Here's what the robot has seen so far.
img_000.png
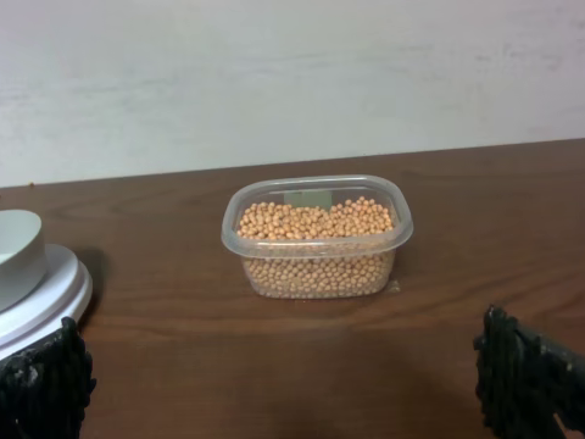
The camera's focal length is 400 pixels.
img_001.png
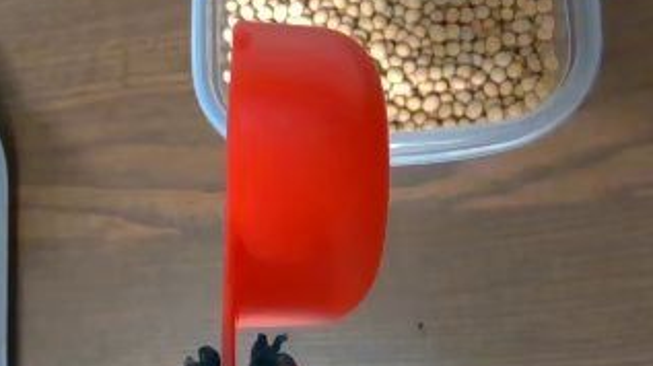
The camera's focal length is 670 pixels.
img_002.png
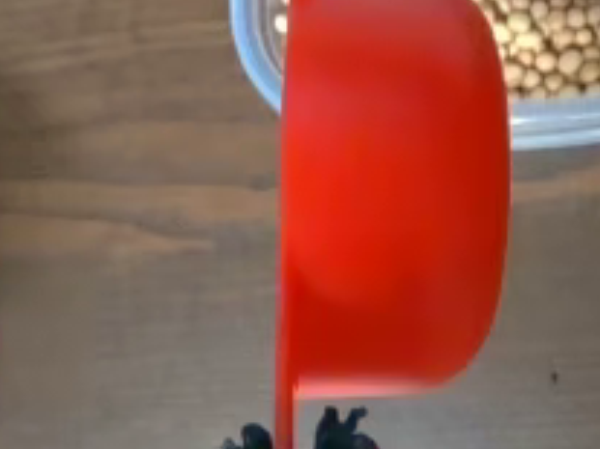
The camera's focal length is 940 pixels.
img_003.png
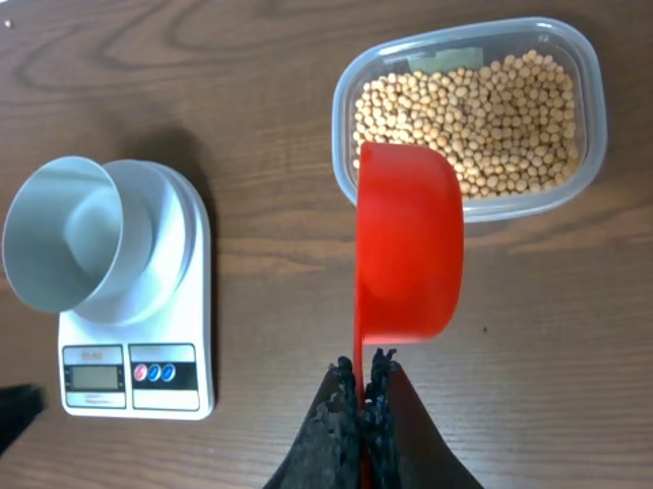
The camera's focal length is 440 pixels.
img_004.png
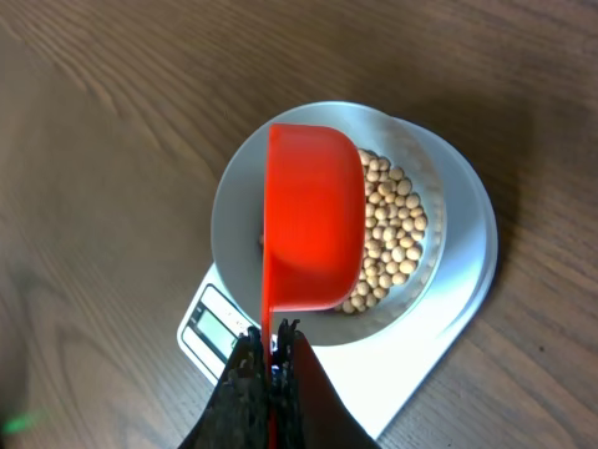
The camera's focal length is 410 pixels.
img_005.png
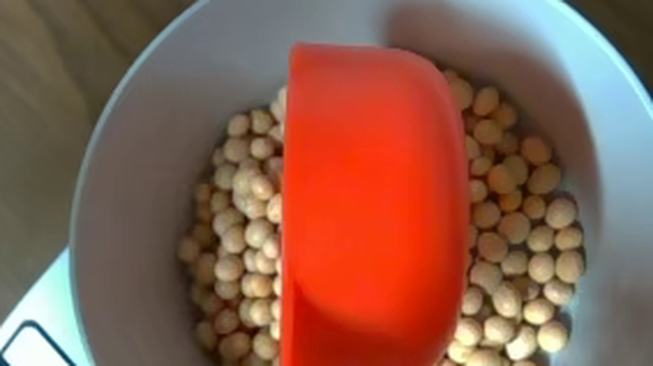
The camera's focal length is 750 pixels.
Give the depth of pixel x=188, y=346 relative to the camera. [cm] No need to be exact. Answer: 18 cm
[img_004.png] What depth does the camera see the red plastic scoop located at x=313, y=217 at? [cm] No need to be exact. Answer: 10 cm
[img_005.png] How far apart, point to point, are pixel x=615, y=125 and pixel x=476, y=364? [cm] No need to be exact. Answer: 6 cm
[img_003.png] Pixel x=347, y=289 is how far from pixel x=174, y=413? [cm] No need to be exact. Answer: 18 cm
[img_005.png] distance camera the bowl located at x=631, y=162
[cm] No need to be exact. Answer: 14 cm
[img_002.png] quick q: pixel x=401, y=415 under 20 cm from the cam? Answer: no
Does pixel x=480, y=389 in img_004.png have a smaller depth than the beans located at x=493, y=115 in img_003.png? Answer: yes
